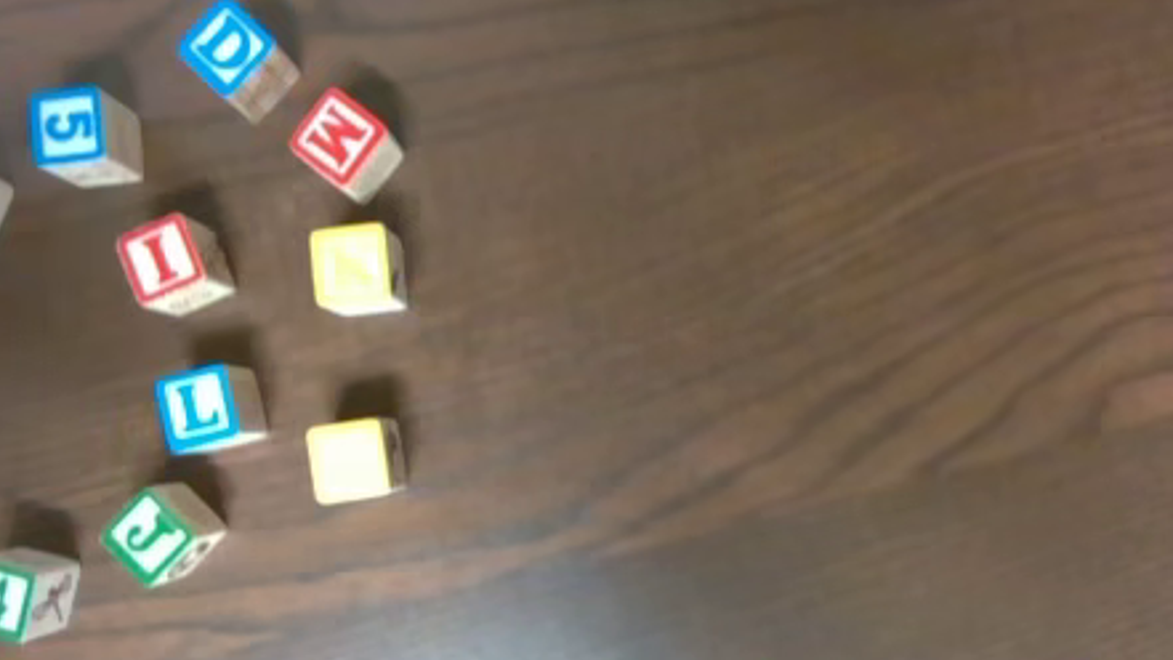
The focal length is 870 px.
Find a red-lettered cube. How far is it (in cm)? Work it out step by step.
Location: (344, 145)
Edge pixels: (321, 177), (373, 115)
Size in the image = sqrt((373 - 321)^2 + (177 - 115)^2) = 81 px
Actual size: about 3.2 cm
Depth = focal length * actual size / size in the image = 870 * 3.2 / 81 = 34.4 cm
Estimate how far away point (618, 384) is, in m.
0.37
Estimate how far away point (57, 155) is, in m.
0.35
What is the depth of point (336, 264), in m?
0.34
